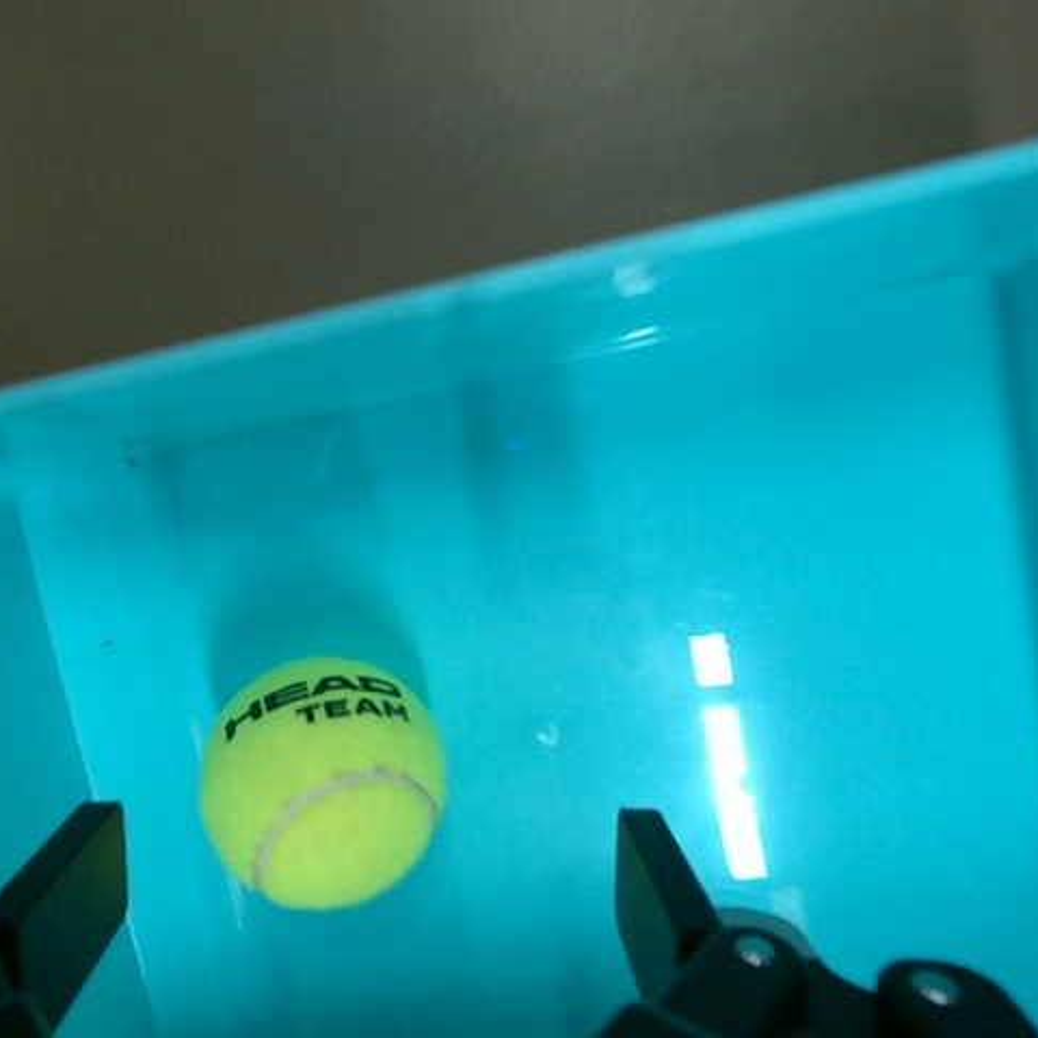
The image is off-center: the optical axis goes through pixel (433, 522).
In cm, what is the displacement from the camera's optical center to the ball? Use the axes x right, y down, z forward.
(-2.6, 5.8, 19.8)

